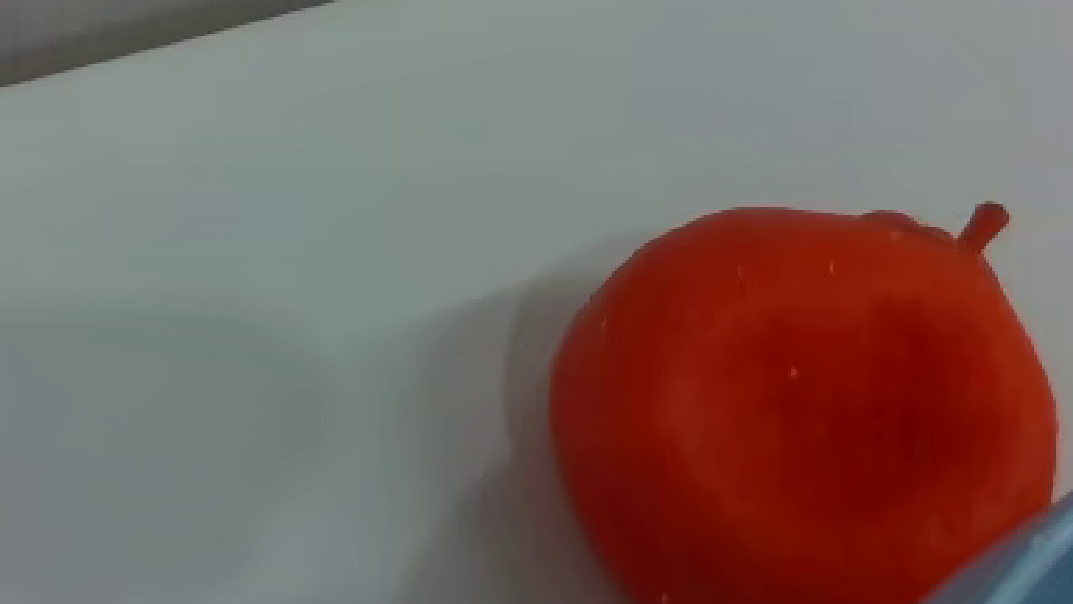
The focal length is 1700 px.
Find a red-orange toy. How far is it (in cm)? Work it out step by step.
Position in the image: (803, 406)
Edges: (575, 501), (1045, 379)
Apparent size = sqrt((1045 - 575)^2 + (501 - 379)^2) = 486 px
Physical size ≈ 7.7 cm
Depth = focal length * physical size / apparent size = 1700 * 7.7 / 486 = 26.9 cm
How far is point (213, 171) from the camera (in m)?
0.337
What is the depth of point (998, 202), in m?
0.359
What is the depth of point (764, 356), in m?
0.276
